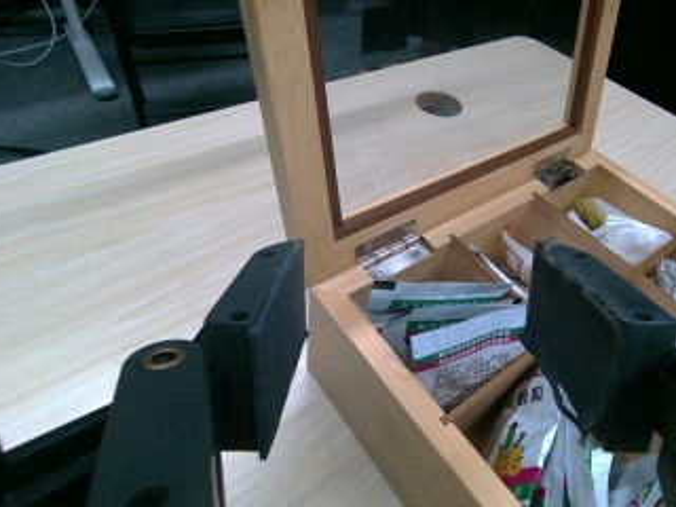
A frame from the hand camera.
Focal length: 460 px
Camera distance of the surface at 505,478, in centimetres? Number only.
16.7
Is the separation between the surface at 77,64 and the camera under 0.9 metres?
No.
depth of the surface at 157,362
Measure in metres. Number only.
0.069
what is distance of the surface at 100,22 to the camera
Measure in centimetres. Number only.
185.0
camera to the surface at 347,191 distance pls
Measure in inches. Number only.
8.2
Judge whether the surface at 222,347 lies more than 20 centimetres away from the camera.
No.
